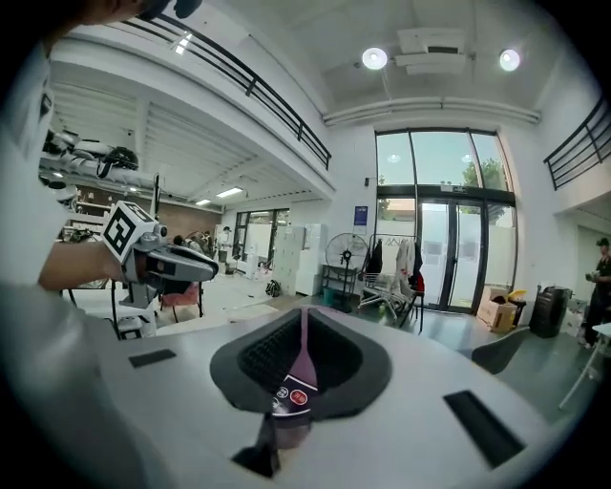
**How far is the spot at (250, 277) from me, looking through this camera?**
4.58 meters

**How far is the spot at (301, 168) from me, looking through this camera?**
2.42 meters

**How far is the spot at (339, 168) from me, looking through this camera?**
3.49 meters

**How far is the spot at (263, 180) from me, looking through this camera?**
3.36 meters

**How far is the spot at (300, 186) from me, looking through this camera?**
3.60 meters

